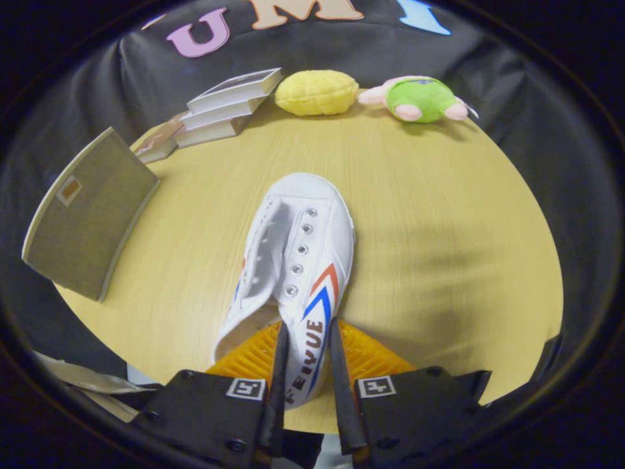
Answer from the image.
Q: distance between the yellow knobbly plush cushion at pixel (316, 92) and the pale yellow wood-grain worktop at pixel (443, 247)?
354 millimetres
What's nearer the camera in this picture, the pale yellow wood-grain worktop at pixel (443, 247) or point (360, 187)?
The pale yellow wood-grain worktop at pixel (443, 247)
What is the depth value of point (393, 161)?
267 millimetres
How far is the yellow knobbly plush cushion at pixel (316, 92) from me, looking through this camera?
306 millimetres
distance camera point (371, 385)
63 millimetres
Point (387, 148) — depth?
285 millimetres
